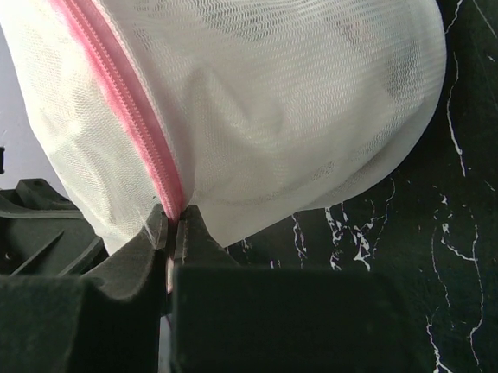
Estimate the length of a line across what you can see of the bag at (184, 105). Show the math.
Real span ≈ 16.8 cm
Edge pixels: (26, 105), (436, 105)
Span in pixels = 436 - 26 = 410 px
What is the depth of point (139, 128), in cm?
10.8
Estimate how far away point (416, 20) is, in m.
0.143
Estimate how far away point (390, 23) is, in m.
0.136
